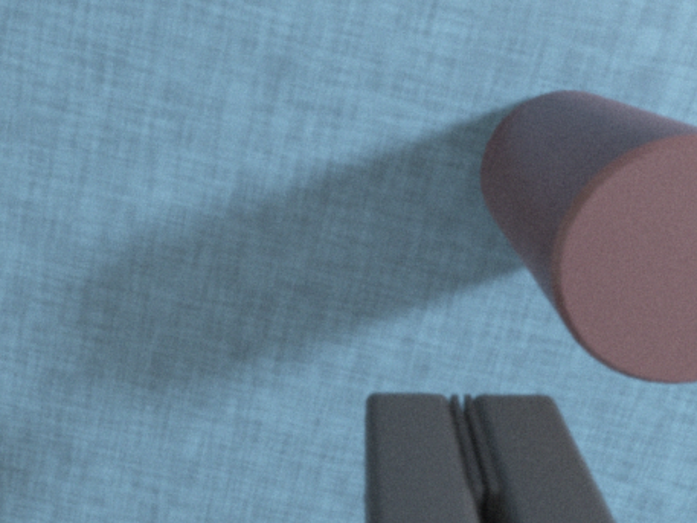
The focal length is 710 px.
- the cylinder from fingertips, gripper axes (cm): right by 2.9, up by 3.8, forward by 0.3
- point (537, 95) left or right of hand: right
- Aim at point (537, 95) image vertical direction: up
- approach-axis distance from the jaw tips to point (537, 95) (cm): 7.7
